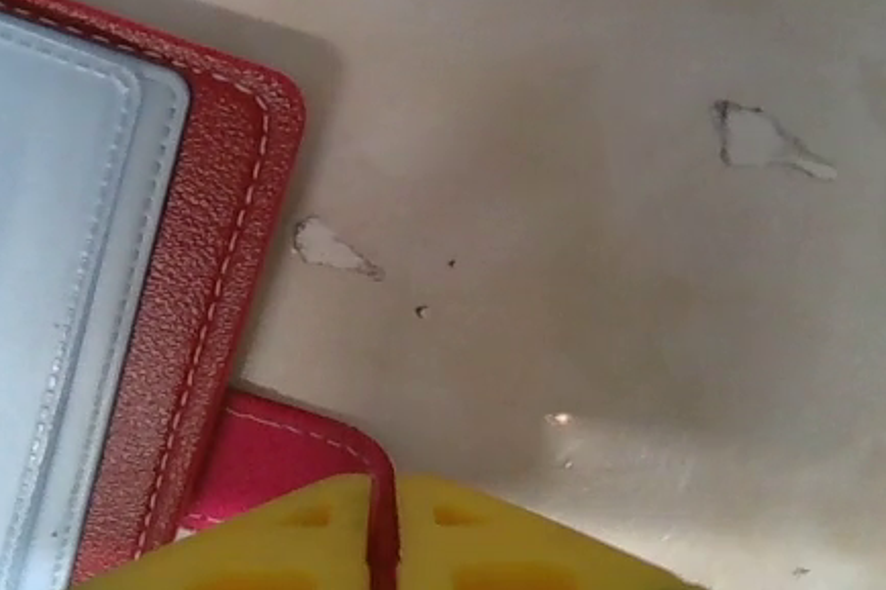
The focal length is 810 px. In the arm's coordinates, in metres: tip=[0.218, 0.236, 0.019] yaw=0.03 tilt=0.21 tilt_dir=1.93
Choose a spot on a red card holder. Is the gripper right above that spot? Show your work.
Red card holder: pixel (241, 135)
Going straight down, the gripper lands at: (391, 455)
Error right in the picture ≈ -0.017 m
Error up in the picture ≈ 0.043 m
Picture right, in the arm's axes = (cos(yaw), sin(yaw)) = (cos(0.03), sin(0.03)) = (1.000, 0.030)
Picture up, in the arm's axes = (-sin(yaw), cos(yaw)) = (-0.030, 1.000)
Move = error right · picture right + error up · picture up = -0.017 · (1.000, 0.030) + 0.043 · (-0.030, 1.000) = (-0.018, 0.042) m
Target = tip + move = (0.218, 0.236) + (-0.018, 0.042) = (0.200, 0.278) m
Length of the move = √((-0.018)² + 0.042²) = 0.046 m
Lined up (within 0.02 m)? 0.046 ≥ 0.02, so no
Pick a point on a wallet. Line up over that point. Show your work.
Wallet: pixel (5, 192)
Going straight down, the gripper lands at: (391, 455)
Error right in the picture ≈ -0.046 m
Error up in the picture ≈ 0.035 m
Picture right, in the arm's axes = (cos(yaw), sin(yaw)) = (cos(0.03), sin(0.03)) = (1.000, 0.030)
Picture up, in the arm's axes = (-sin(yaw), cos(yaw)) = (-0.030, 1.000)
Move = error right · picture right + error up · picture up = -0.046 · (1.000, 0.030) + 0.035 · (-0.030, 1.000) = (-0.047, 0.034) m
Target = tip + move = (0.218, 0.236) + (-0.047, 0.034) = (0.171, 0.270) m
Length of the move = √((-0.047)² + 0.034²) = 0.058 m
Lined up before the move (within 0.02 m)? 0.058 ≥ 0.02, so no
